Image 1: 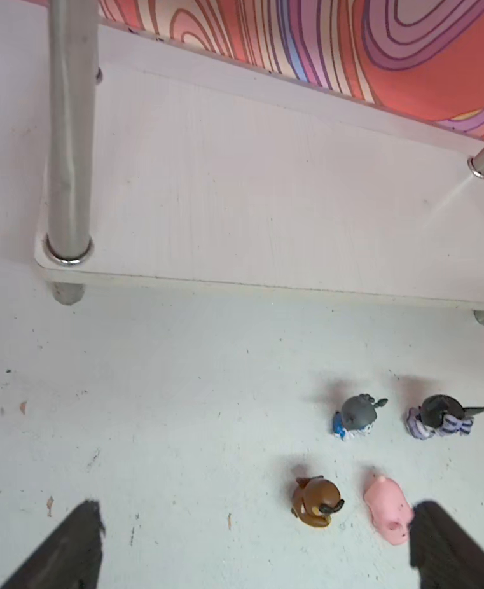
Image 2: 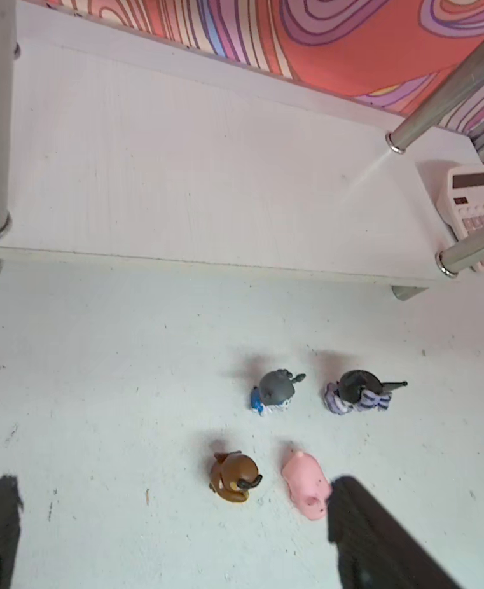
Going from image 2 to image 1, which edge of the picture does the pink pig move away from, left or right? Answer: left
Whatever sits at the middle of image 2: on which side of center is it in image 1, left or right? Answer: right
